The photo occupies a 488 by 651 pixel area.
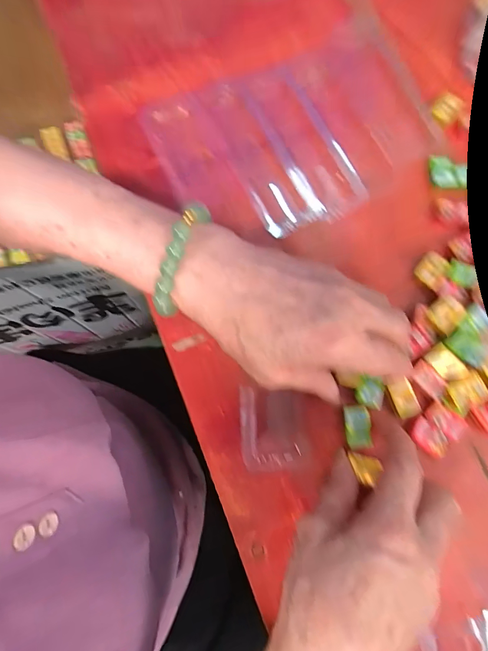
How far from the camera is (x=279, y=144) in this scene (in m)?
0.296

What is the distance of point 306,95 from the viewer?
30.1 centimetres

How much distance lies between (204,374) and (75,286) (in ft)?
0.743

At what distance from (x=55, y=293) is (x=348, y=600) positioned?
39.4 centimetres

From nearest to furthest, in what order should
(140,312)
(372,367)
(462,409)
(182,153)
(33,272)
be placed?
(372,367) < (462,409) < (182,153) < (33,272) < (140,312)

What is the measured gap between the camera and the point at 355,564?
0.172 metres

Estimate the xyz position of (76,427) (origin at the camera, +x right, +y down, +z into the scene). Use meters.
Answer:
(-0.111, 0.068, 0.234)

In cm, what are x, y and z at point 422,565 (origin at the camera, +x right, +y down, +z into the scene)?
(8.7, 11.6, 17.1)

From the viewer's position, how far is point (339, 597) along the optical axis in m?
0.166

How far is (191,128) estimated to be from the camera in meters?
0.284

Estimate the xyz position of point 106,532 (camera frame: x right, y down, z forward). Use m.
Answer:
(-0.092, 0.139, 0.238)

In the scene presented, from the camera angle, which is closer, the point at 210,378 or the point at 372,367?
the point at 372,367

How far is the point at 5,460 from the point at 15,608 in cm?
7.2

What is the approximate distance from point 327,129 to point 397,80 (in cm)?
7.3

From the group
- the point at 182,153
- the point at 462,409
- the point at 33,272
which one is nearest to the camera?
the point at 462,409

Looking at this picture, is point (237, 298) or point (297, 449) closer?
point (237, 298)

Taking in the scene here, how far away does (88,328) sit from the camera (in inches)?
21.36

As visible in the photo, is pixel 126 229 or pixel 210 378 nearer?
pixel 126 229

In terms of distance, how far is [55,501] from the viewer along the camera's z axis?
0.721ft

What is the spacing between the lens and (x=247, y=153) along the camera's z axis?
29.3 cm

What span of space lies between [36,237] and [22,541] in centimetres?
17.0

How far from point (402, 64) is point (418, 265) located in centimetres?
18.1

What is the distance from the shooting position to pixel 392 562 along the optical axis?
0.170 meters
